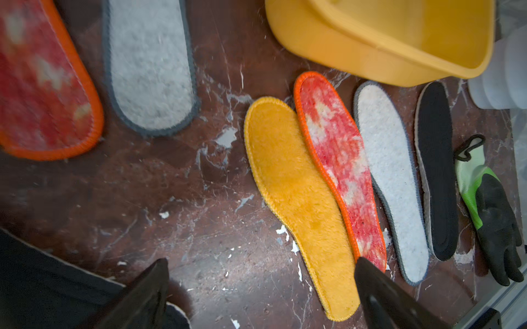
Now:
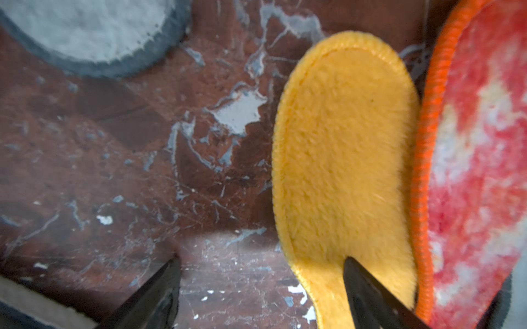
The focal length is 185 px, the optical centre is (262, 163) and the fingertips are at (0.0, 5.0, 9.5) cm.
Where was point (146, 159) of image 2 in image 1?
[185, 171]
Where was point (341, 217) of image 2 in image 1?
[286, 173]
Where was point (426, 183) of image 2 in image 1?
[311, 144]
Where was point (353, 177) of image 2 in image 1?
[284, 152]
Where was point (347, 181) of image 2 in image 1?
[282, 155]
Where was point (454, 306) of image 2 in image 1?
[356, 204]
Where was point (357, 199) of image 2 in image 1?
[290, 162]
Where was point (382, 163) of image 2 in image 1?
[293, 143]
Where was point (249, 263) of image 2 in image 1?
[250, 220]
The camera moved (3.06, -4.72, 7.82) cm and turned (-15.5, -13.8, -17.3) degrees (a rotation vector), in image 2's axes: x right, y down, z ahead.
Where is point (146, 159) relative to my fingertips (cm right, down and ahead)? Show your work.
Match in image 1: (185, 171)
Lens distortion: small
Corrected for the turn = (185, 171) rotated by (15.5, 13.8, 17.3) degrees = (240, 106)
Disparity in x = 240 − 146 = 94 px
Pixels from centre = 240 − 262 = -22 px
Depth = (focal length × move right − pixels from centre × move ahead) ÷ disparity = (185 × 3.06 − (-22) × 7.82) ÷ 94 = (566.1 − (-172.04)) ÷ 94 = 738.14 ÷ 94 = 7.9 cm
Right of the camera = (x − centre x) × depth ÷ focal length = (146 − 262) × 7.9 ÷ 185 = -5.0 cm
Down from the camera = (y − centre y) × depth ÷ focal length = (159 − 163) × 7.9 ÷ 185 = -0.2 cm
From the fingertips = (right, down, depth) − fingertips = (-5.0, -0.2, 7.9) − (0.0, 5.0, 9.5) = (-5.0, -5.2, -1.6) cm
Between the fingers? no
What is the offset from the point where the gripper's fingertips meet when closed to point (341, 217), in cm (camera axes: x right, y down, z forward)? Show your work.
Match in image 1: (286, 173)
Lens distortion: small
Corrected for the turn = (286, 173) rotated by (15.5, 13.8, 17.3) degrees = (338, 136)
Disparity in y = 136 − 217 = -81 px
Pixels from centre = 136 − 163 = -27 px
Depth = (focal length × move down − pixels from centre × move ahead) ÷ disparity = (185 × (-4.72) − (-27) × 7.82) ÷ (-81) = (-873.2 − (-211.14)) ÷ (-81) = -662.06 ÷ (-81) = 8.2 cm
Right of the camera ≈ 3.5 cm
Down from the camera ≈ 2.2 cm
From the fingertips = (right, down, depth) − fingertips = (3.5, 2.2, 8.2) − (0.0, 5.0, 9.5) = (3.5, -2.8, -1.3) cm
Between the fingers? no
